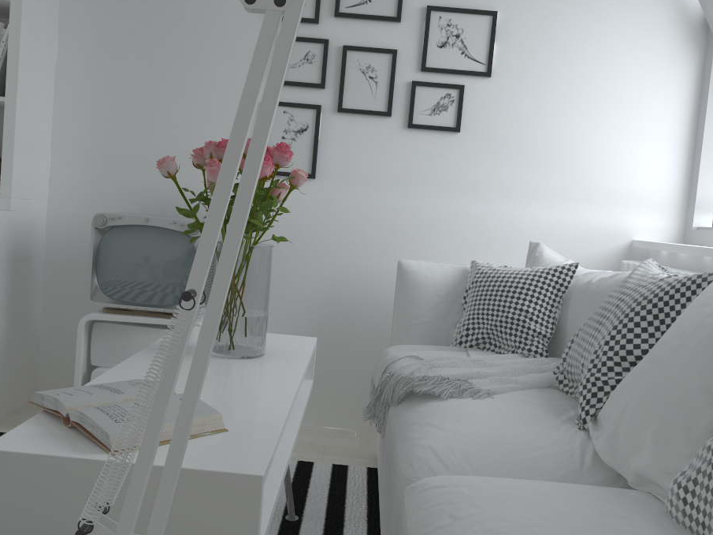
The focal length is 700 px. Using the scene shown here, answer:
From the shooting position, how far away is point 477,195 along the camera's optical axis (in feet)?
9.62

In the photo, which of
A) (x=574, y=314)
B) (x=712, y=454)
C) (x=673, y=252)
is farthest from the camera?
(x=673, y=252)

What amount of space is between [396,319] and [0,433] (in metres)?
1.54

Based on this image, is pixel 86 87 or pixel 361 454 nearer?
pixel 361 454

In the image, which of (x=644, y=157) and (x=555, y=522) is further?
(x=644, y=157)

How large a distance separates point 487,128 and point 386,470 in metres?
1.58

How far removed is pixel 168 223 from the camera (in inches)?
101

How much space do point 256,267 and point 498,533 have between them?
99 cm

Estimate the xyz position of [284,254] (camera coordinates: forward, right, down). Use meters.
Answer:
(2.96, -0.30, -0.06)

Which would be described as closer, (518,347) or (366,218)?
(518,347)

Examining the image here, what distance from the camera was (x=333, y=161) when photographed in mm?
2930

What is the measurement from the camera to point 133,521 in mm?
422

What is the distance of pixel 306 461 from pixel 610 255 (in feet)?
4.96

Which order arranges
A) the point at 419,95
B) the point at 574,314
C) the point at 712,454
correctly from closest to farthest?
the point at 712,454, the point at 574,314, the point at 419,95

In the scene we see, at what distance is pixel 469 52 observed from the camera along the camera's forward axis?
9.44 feet

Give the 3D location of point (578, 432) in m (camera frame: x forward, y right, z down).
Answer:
(1.71, 0.54, 0.40)

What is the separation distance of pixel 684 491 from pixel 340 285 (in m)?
1.92

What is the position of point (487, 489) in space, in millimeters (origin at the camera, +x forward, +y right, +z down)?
(1309, 243, 412)

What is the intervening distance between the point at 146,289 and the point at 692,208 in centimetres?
221

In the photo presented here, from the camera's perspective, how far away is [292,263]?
2.97 m

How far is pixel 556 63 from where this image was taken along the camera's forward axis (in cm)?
288

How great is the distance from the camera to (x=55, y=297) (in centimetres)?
299

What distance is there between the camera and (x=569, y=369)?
207cm
